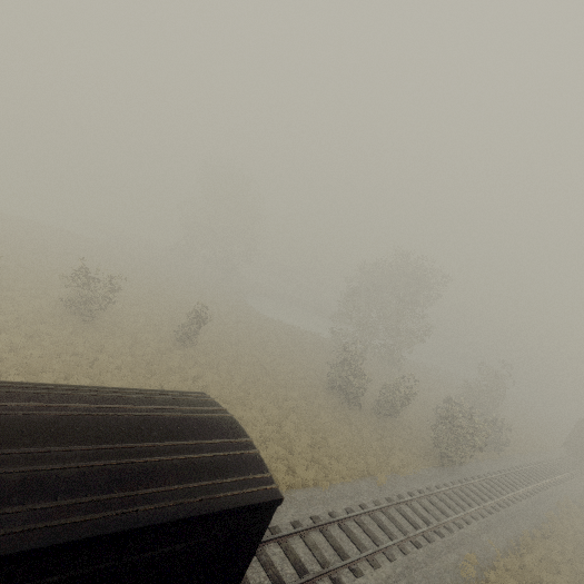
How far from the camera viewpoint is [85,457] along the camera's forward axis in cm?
483

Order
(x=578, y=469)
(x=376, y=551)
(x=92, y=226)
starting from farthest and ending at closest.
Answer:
(x=92, y=226)
(x=578, y=469)
(x=376, y=551)

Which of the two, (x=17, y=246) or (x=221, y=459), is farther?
(x=17, y=246)

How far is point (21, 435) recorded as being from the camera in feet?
15.4

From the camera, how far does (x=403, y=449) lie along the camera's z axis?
23.6m

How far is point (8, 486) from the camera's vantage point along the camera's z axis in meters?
4.00

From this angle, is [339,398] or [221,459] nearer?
[221,459]

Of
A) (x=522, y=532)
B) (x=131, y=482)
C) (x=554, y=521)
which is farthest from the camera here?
(x=554, y=521)

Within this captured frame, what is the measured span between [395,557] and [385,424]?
47.1ft

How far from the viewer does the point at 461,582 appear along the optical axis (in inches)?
525

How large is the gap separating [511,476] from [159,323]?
97.7 ft

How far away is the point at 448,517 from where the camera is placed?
55.6ft

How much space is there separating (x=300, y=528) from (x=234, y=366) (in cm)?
1426

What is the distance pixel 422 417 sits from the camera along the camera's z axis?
107ft

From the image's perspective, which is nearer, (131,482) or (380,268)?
(131,482)

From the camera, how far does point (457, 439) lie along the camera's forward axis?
23.1 metres

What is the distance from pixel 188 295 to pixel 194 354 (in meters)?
17.6

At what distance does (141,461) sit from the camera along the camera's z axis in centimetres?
522
